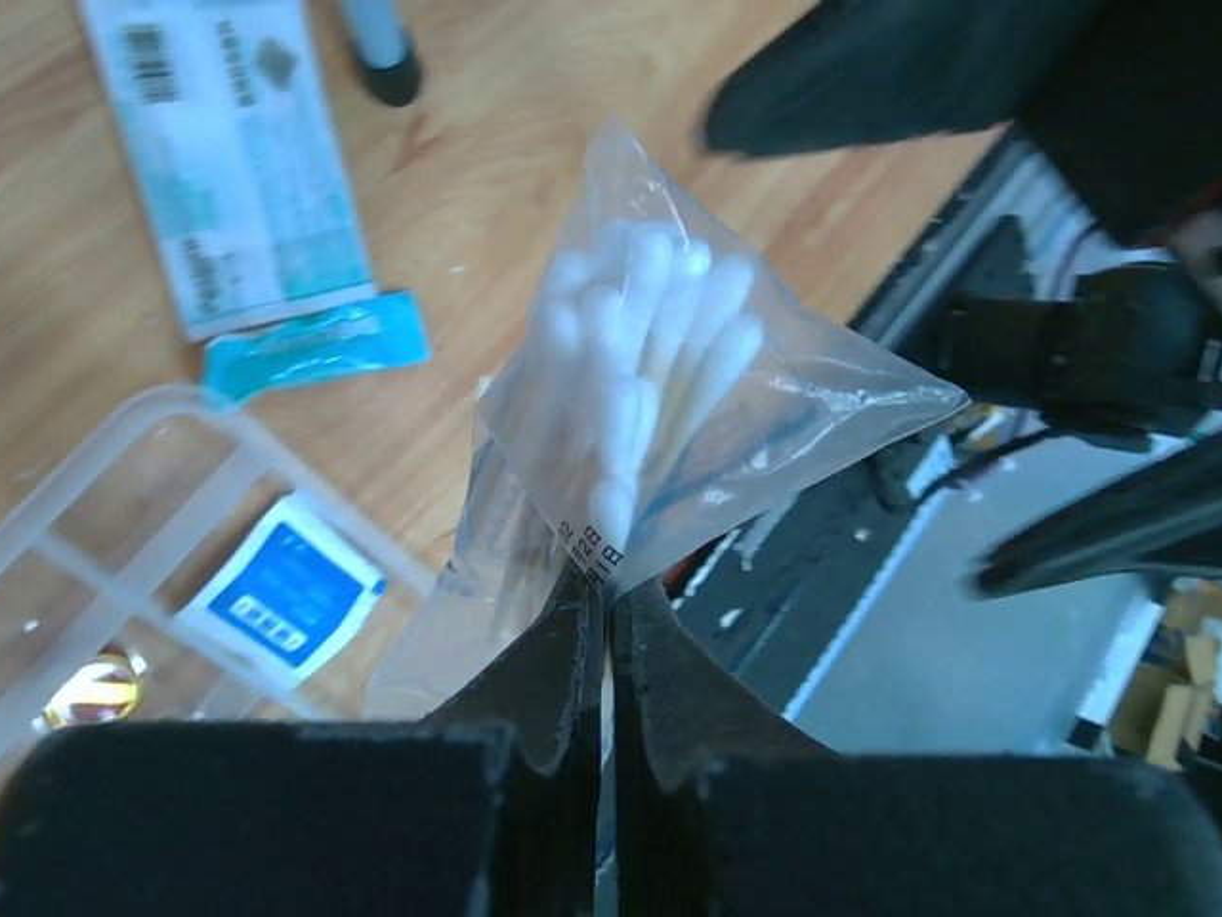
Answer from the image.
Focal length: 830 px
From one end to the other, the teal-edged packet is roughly 72 mm.
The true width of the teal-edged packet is 20 mm.
